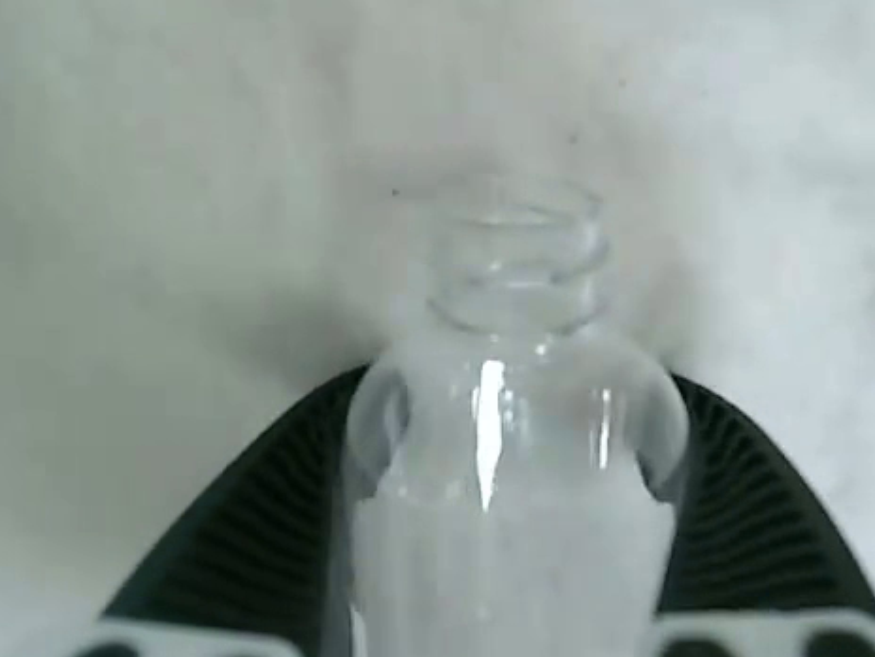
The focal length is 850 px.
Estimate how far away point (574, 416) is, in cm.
12.2
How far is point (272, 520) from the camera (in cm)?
9.5
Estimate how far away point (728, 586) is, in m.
0.086
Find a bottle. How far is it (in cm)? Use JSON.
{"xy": [517, 438], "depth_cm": 12.4}
